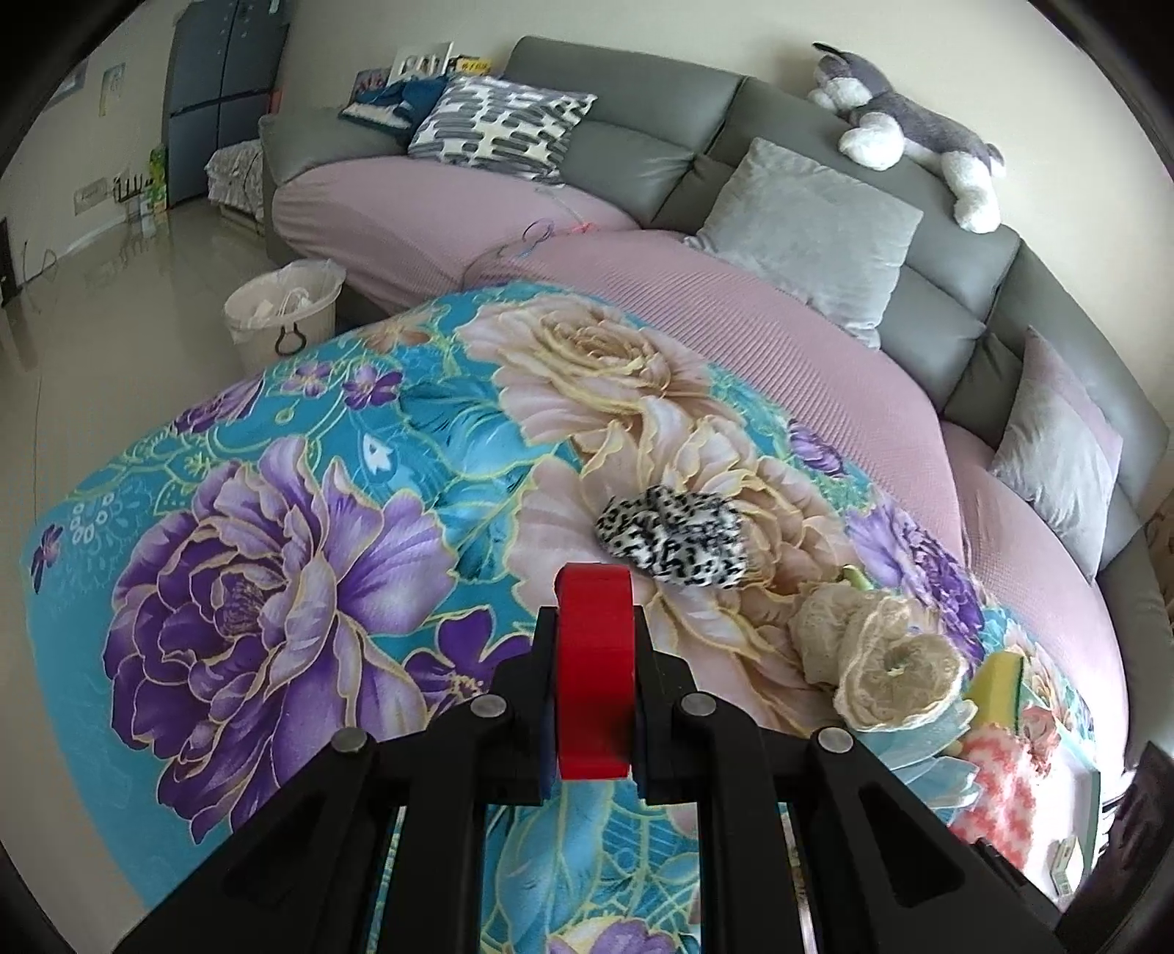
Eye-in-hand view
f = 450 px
**Question:** If a robot cleared objects in order of distance from the camera, farthest first, would the black-and-white scrunchie be cleared before the red tape roll?
**Answer:** yes

**Question:** If the length of the red tape roll is found by multiplying the length of the black-and-white scrunchie by some factor, would a factor smaller than 1 be wrong?
**Answer:** no

**Question:** When carrying the red tape roll past obstacles, does the arm need more clearance than with the black-and-white scrunchie?
**Answer:** no

